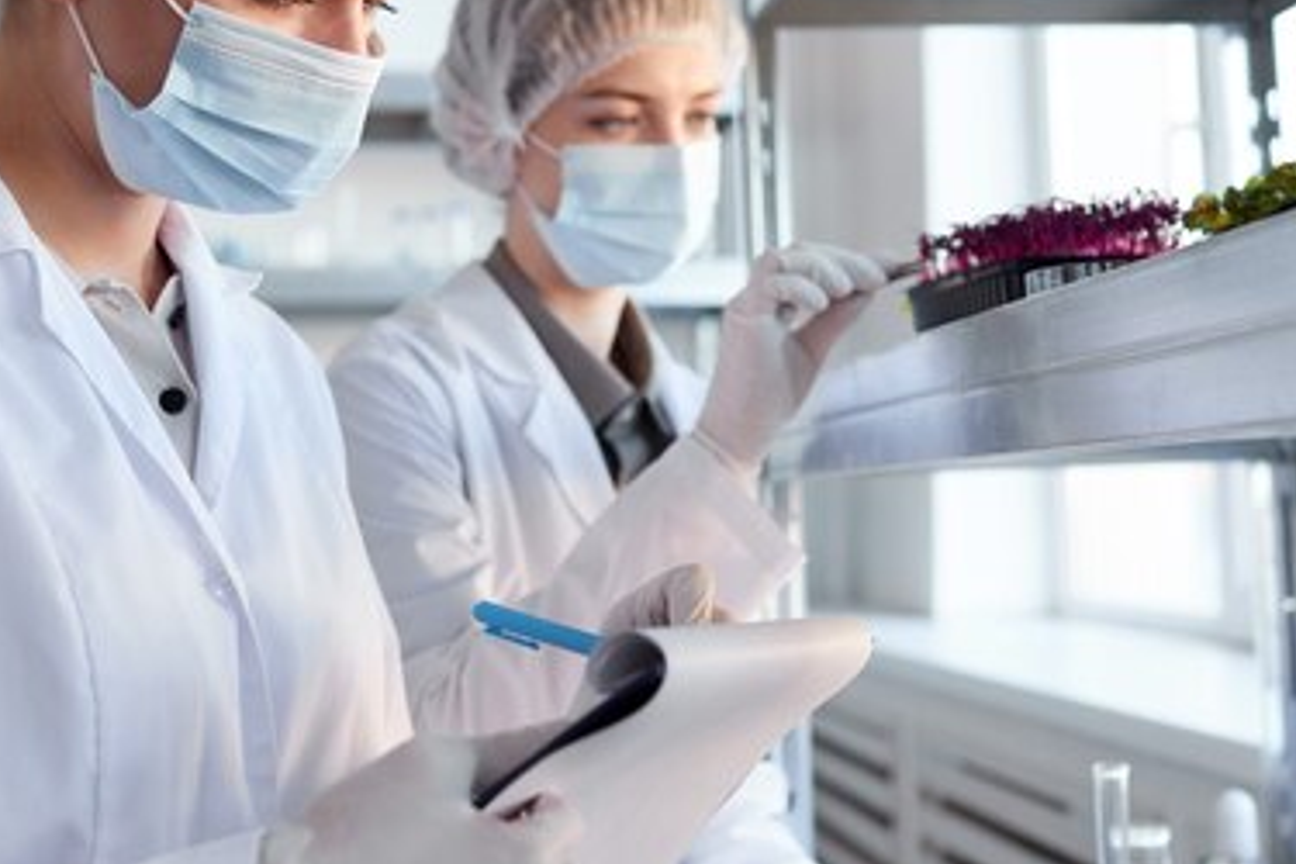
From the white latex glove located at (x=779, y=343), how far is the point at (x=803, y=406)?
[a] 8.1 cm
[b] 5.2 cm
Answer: b
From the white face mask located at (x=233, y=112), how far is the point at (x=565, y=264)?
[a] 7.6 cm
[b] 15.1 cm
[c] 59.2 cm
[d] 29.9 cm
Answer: c
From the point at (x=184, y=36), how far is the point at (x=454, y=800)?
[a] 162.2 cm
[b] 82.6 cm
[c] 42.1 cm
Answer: c
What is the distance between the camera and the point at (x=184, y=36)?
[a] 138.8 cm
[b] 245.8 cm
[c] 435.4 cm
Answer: a
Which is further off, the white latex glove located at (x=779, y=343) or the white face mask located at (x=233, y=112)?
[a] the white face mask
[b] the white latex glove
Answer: b
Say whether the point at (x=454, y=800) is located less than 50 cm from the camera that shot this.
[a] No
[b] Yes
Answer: a
